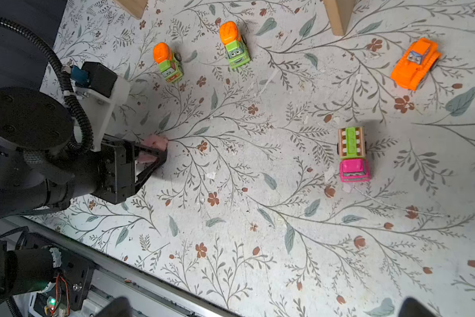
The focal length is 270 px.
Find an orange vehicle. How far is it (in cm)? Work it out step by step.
Location: (422, 55)
Edges: (404, 54), (428, 72)
Apparent size = √((428 − 404)² + (72 − 54)²) = 30 px
True size ≈ 2.8 cm
Distance from the camera = focal length × true size ÷ apparent size = 270 × 2.8 ÷ 30 = 25.2 cm
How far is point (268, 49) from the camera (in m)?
0.37
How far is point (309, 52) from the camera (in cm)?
34.2
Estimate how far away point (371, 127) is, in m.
0.29
